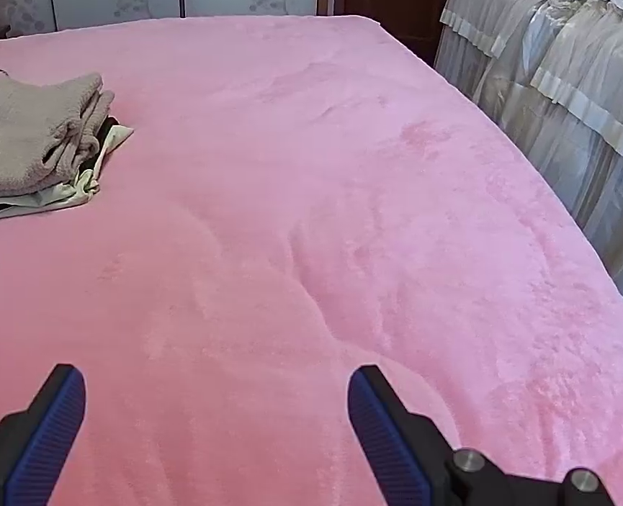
Along the camera's viewing axis, the spot at pixel (191, 489) is 29 cm out.
Comparing the spot at pixel (113, 197) and the spot at pixel (301, 330), the more distant object is the spot at pixel (113, 197).
By my estimate, the spot at pixel (521, 409) is 37 cm from the camera.
